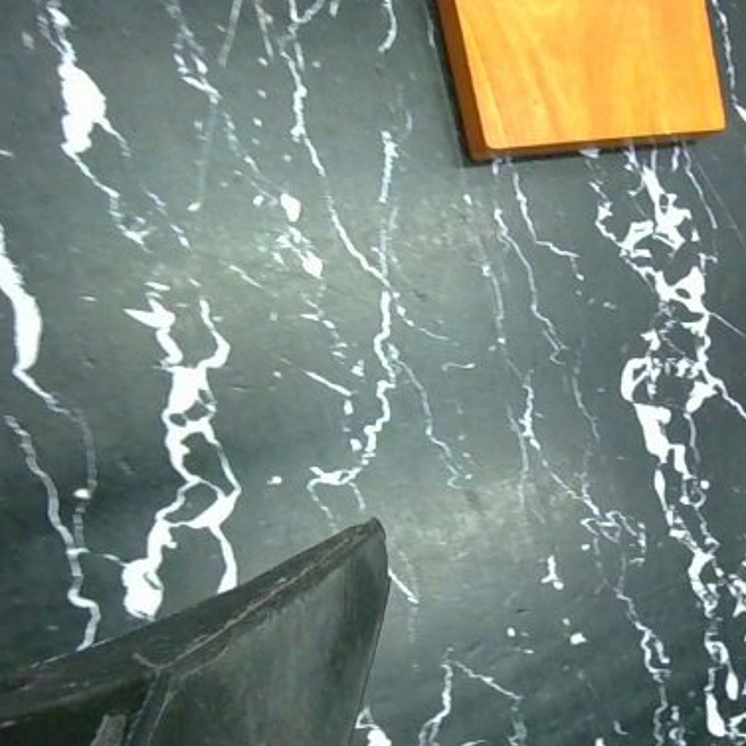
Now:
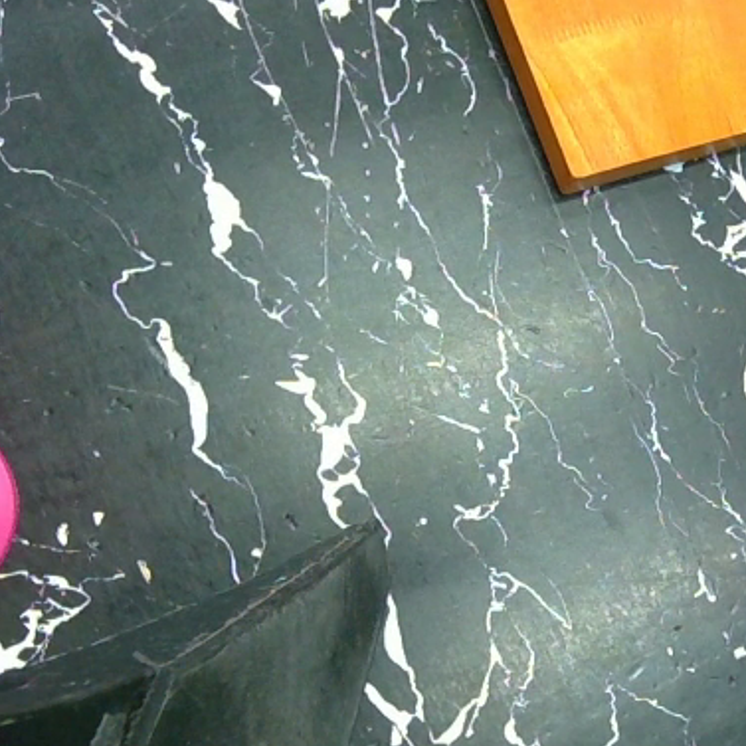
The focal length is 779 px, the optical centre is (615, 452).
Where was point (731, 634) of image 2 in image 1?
[571, 620]
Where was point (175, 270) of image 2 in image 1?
[14, 162]
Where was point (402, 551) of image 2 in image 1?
[251, 508]
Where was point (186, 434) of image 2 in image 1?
[8, 353]
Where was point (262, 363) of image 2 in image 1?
[111, 286]
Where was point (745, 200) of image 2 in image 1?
[653, 199]
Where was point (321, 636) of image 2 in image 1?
on the gripper
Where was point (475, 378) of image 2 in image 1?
[353, 338]
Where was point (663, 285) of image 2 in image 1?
[560, 271]
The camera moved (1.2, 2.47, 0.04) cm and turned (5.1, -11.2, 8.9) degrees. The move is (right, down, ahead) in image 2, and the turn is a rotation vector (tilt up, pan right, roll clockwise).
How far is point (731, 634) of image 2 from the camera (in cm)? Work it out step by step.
Same point in image 1: (571, 620)
Lens distortion: small
With the camera's turn undone = (571, 620) rotated by (-5.1, 11.2, -8.9) degrees = (757, 689)
Shift in y = 689 - 634 = 55 px
Pixels from centre = 689 - 452 = 237 px
Depth = (focal length * move down - pixels from centre * move ahead) / shift = (779 * 2.47 - 237 * 0.04) / 55 = (1924.13 - 9.48) / 55 = 1914.65 / 55 = 34.8 cm
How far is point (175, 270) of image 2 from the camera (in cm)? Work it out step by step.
Same point in image 1: (14, 162)
Lens distortion: too large to triangulate
Estimated depth: about 28.2 cm
